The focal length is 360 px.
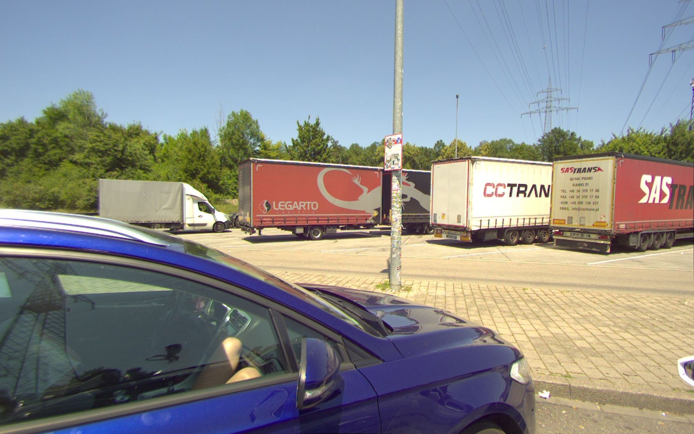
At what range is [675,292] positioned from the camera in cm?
723

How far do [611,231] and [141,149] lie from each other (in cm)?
4321

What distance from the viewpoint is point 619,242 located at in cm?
1797

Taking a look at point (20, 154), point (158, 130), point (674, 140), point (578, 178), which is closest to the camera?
point (578, 178)

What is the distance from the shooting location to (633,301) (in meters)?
5.72

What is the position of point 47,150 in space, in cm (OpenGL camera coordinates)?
(-3294, 727, -3881)

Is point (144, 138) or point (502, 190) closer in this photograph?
point (502, 190)

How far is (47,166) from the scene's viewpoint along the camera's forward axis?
127 feet

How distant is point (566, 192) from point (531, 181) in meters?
2.45

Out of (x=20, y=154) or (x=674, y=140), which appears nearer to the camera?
(x=674, y=140)

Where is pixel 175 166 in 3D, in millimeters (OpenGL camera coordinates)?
(-18753, 5434, -38225)

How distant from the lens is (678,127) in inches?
1412

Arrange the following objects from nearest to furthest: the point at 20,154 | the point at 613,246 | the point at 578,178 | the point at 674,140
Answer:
the point at 578,178, the point at 613,246, the point at 674,140, the point at 20,154

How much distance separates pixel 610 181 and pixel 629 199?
6.31ft

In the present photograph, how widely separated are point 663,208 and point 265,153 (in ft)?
119

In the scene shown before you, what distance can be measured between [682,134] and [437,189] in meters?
34.6

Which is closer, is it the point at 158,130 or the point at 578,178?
the point at 578,178

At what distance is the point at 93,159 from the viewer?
35.9 m

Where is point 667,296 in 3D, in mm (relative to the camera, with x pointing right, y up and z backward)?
(5438, -1266, -6082)

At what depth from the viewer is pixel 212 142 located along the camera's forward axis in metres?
45.6

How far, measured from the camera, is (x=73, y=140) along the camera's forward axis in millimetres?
43435

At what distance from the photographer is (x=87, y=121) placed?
4576 cm

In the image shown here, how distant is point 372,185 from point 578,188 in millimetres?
10153
